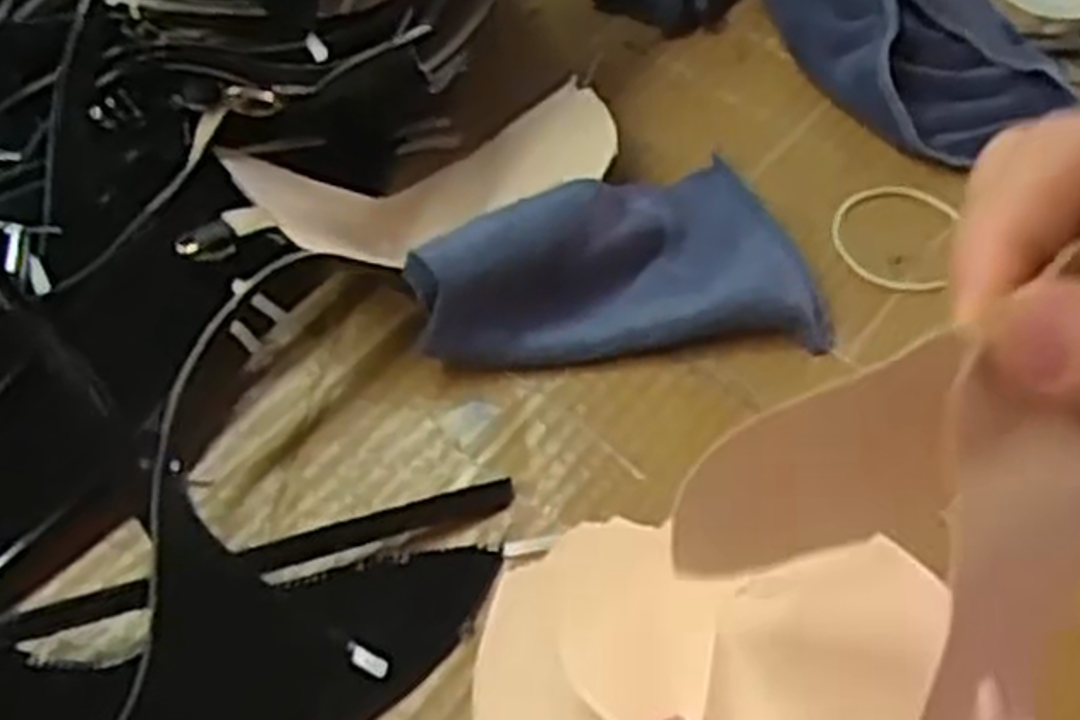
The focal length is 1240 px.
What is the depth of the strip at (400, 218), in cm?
46.7
